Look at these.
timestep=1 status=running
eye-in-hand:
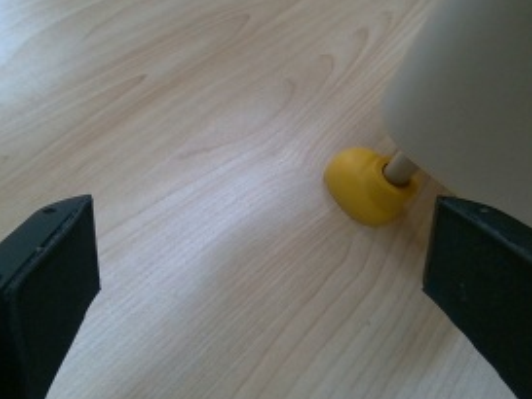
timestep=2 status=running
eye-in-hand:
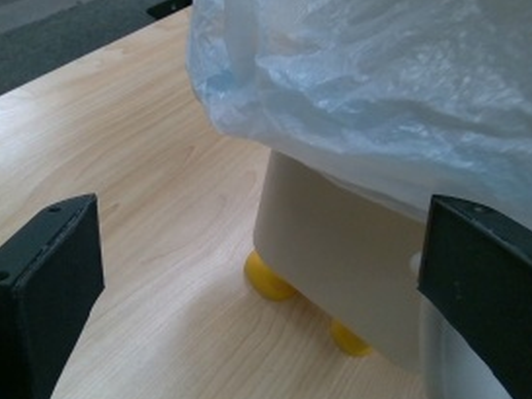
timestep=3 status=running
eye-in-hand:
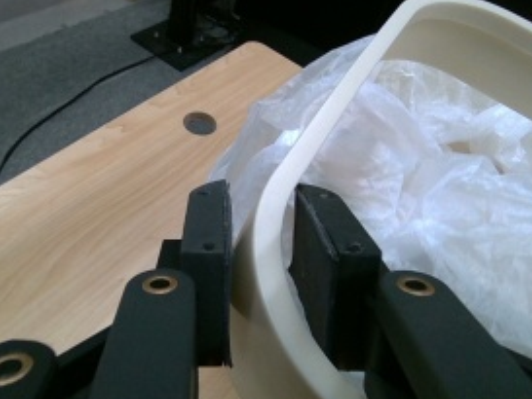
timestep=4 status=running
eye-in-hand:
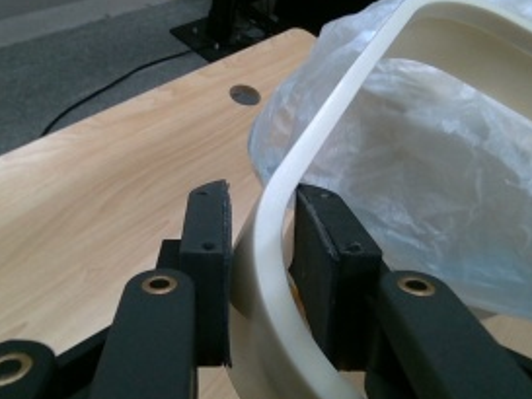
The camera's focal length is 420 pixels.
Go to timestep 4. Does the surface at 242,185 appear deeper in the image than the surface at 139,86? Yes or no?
No.
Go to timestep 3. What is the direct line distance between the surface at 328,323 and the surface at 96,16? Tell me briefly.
Best guess: 81.3 inches.
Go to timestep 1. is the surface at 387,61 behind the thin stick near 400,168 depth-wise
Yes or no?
Yes.
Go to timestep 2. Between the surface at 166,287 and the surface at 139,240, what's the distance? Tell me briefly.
Roughly 1.9 inches in a straight line.
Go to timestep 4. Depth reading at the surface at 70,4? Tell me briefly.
Roughly 70.0 inches from the viewpoint.
